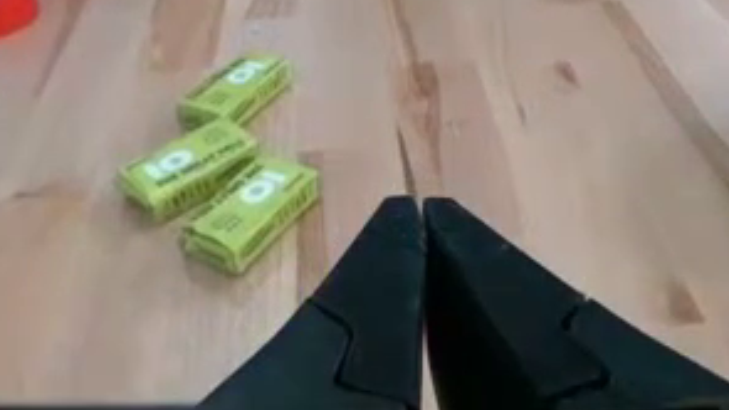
**Which is closer to the camera if you compare pixel x=334, y=277 and pixel x=396, y=176?**
pixel x=334, y=277

**Length of the straight line joining pixel x=502, y=6 and pixel x=396, y=176? Give it in inches. Just the number.**
6

**What's the difference between how far pixel x=87, y=137 is and how far pixel x=596, y=347 is from the camera? Give it in inches. Just the number.**
12

**Check: pixel x=386, y=277 nearer than 7.9 inches to camera?**
Yes

**Estimate depth: pixel x=502, y=6. Give it in inches. Just the number.**
17

